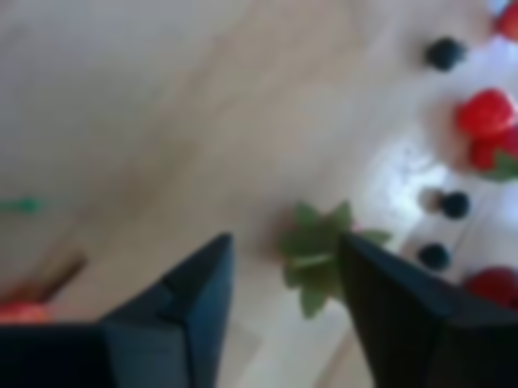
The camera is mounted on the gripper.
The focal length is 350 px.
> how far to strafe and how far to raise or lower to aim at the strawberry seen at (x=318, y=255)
Right: 0.010 m, then down: 0.007 m
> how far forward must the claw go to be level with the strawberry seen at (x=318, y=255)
0.011 m
